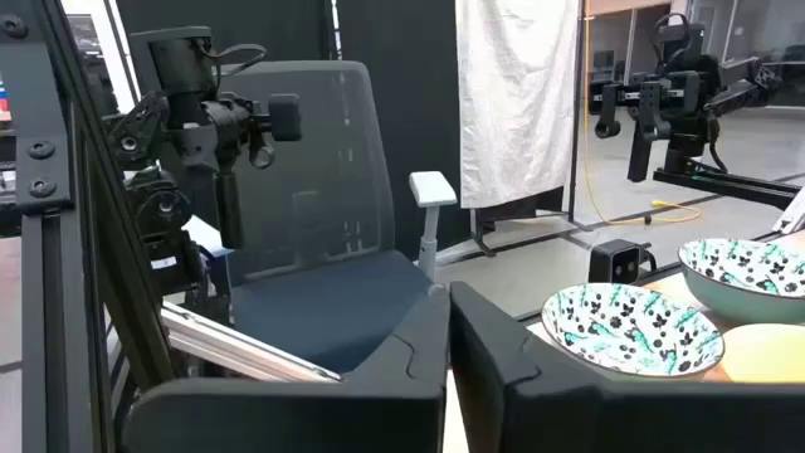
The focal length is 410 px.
**Question:** distance from camera to the yellow bowl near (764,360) (cm)?
**Answer:** About 27.0 centimeters.

**Question:** By how much, and which way, is the yellow bowl off to the side of the gripper (cm)?
**Answer:** Right 23.1 centimeters.

**Question:** For alignment with the yellow bowl, how much vertical motion in the tool frame does the gripper need (cm)?
**Answer:** Down 12.1 centimeters.

